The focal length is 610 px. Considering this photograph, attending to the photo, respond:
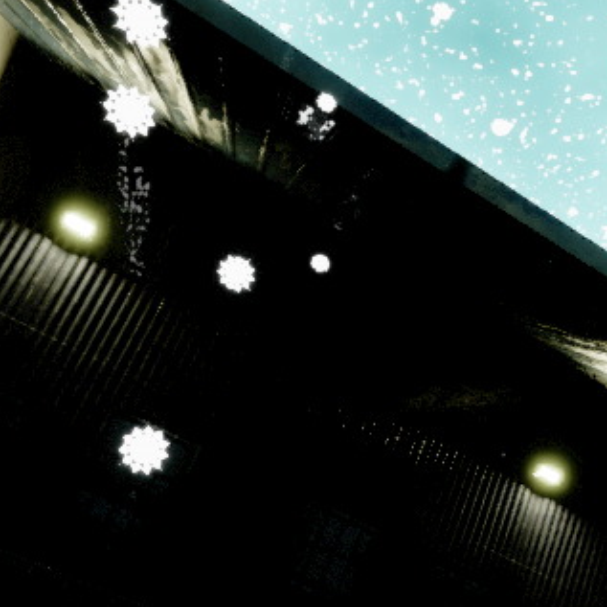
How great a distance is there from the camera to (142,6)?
234cm

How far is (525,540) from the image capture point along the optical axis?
35.1 ft

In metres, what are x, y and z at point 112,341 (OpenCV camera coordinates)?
(-2.94, 0.67, 9.59)

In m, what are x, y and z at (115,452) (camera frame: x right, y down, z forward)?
(-2.87, 2.36, 9.29)

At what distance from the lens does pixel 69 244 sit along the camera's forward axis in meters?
9.81

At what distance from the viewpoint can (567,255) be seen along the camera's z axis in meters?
4.81

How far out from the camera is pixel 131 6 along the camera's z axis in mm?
2318

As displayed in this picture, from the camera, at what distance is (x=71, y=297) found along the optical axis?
9.59m

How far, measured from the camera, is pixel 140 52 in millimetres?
6065

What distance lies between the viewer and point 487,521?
10568 mm

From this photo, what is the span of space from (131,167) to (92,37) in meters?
3.86

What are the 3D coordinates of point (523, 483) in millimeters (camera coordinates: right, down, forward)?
(4136, 3419, 10968)

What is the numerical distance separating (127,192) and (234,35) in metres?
6.35

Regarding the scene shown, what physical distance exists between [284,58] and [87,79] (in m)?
6.86

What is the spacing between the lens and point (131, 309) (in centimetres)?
980
